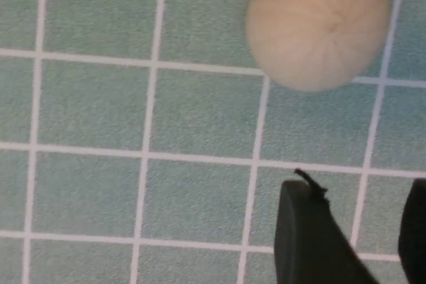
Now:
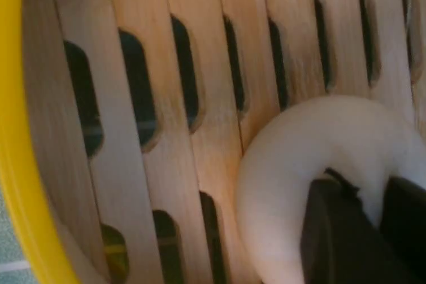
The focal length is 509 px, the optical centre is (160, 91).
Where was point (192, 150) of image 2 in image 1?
out of view
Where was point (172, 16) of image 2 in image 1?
out of view
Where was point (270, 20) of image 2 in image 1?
out of view
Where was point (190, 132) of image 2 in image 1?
out of view
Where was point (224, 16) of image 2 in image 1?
out of view
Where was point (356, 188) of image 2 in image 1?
on the gripper
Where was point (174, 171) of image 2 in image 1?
out of view
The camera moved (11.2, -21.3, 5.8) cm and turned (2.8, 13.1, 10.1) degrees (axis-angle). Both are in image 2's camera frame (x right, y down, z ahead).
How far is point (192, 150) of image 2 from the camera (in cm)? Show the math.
Match in image 1: out of view, so can't triangulate
Depth by eye: about 14.2 cm
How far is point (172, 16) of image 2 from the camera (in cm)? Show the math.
Match in image 1: out of view, so can't triangulate
Depth by eye: about 13.6 cm
